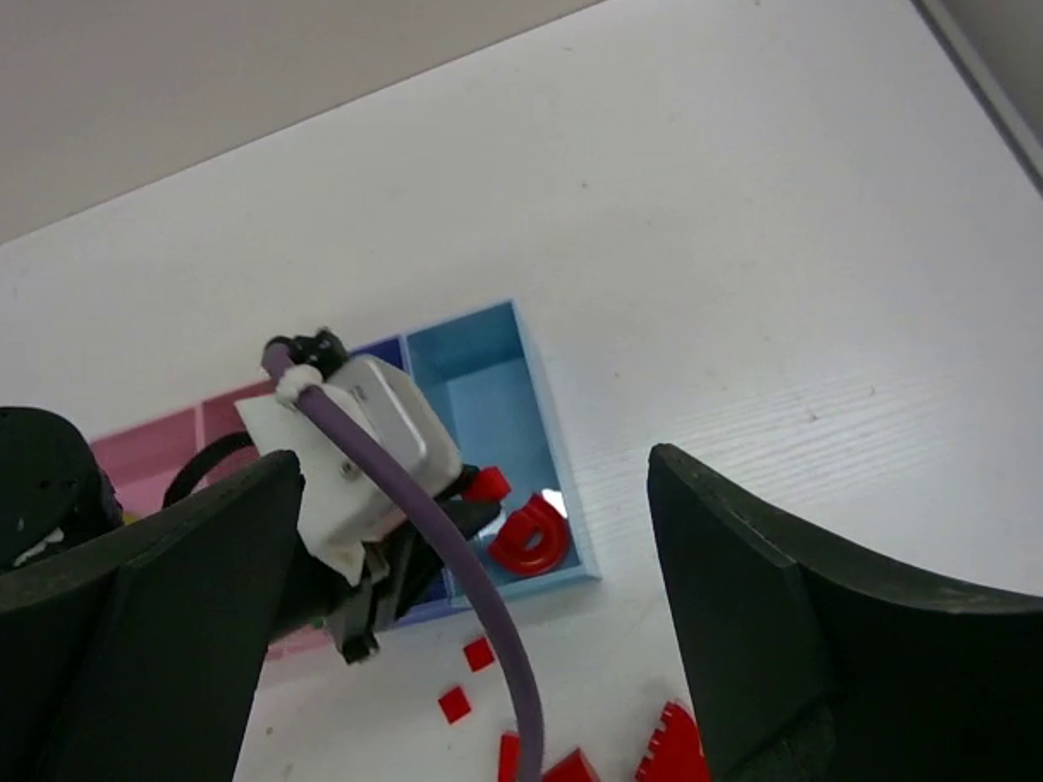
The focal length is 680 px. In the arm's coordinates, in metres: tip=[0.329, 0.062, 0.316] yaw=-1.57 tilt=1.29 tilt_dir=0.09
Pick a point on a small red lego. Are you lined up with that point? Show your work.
Small red lego: at (480, 662)
Where the gripper would land if it went straight down: (626, 592)
Error right in the picture: about -0.091 m
Error up in the picture: about -0.039 m
Picture right, in the arm's axes = (cos(yaw), sin(yaw)) = (cos(-1.57), sin(-1.57)) = (0.001, -1.000)
Picture up, in the arm's axes = (-sin(yaw), cos(yaw)) = (1.000, 0.001)
Move = error right * picture right + error up * picture up = -0.091 * (0.001, -1.000) + (-0.039) * (1.000, 0.001) = (-0.039, 0.091) m
Goal = tip + move = (0.329, 0.062) + (-0.039, 0.091) = (0.290, 0.153) m
Distance to move = sqrt((-0.039)^2 + 0.091^2) = 0.099 m
Lined up (within 0.02 m)? 0.099 >= 0.02, so no
